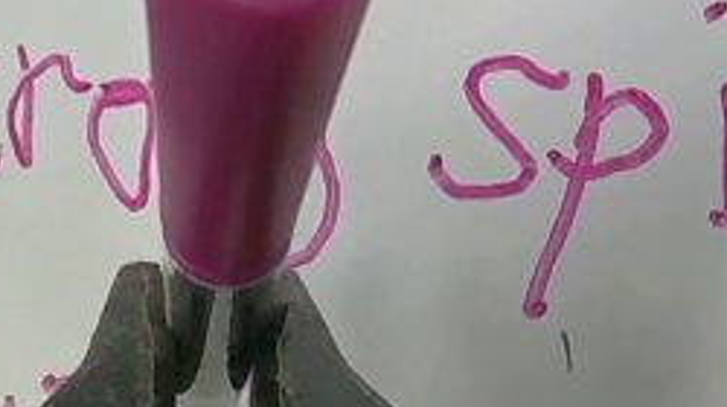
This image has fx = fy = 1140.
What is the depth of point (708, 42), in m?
0.163
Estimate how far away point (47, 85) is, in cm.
20.1
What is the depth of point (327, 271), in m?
0.190
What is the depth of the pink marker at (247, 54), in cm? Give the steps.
Physical size ≈ 1.2 cm
Edges: (147, 21), (337, 84)
Apparent size = sqrt((337 - 147)^2 + (84 - 21)^2) = 200 px
Depth = focal length * physical size / apparent size = 1140 * 1.2 / 200 = 6.8 cm
